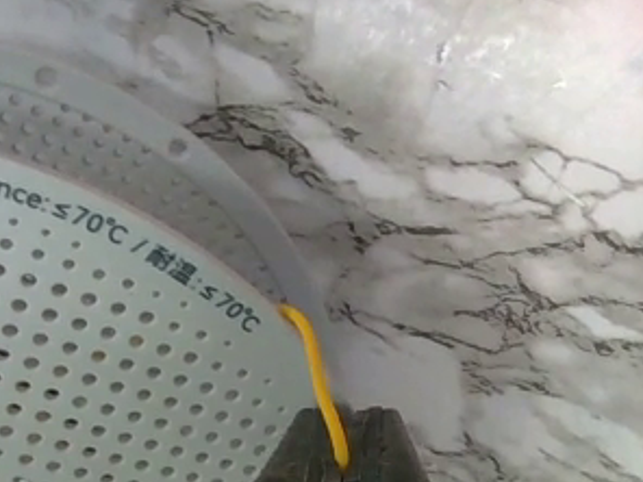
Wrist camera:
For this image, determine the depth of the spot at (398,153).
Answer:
22 cm.
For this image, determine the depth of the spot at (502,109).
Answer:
22 cm.
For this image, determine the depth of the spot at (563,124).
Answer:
21 cm.
